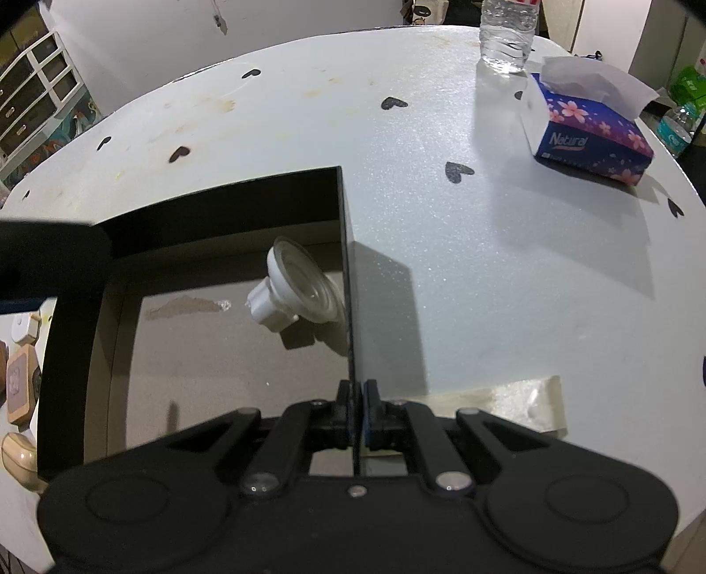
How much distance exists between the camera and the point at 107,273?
7.68 inches

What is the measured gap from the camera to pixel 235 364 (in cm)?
19.0

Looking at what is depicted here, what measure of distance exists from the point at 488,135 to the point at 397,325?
203 millimetres

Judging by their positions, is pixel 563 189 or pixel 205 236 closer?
pixel 205 236

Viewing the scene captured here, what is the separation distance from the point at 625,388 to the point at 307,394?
207 mm

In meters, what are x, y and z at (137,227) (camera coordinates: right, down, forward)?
(-0.141, -0.050, 0.169)

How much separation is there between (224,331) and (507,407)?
0.178 metres

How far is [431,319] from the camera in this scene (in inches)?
7.58

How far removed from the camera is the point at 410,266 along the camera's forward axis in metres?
0.208

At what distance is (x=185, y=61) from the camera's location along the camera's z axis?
29.31 inches

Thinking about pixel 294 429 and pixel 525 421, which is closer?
pixel 294 429

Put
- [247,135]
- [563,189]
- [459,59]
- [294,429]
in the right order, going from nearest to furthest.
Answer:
[294,429] → [563,189] → [247,135] → [459,59]

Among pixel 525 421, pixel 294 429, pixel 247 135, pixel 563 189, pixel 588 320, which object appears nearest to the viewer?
pixel 294 429

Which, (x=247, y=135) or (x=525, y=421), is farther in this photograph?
(x=247, y=135)

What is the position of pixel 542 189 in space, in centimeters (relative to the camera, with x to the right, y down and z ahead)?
(14.9, -9.5, 22.7)

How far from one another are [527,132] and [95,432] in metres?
0.437

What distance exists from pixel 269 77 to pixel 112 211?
25.3 cm

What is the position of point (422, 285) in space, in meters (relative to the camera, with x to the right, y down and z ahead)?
(0.039, -0.012, 0.202)

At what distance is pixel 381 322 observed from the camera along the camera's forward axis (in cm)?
19.5

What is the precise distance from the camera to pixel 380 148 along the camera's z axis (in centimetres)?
25.6

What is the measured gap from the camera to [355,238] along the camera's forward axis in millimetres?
220

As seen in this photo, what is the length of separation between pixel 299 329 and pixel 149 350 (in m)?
0.116

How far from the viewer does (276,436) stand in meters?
0.070
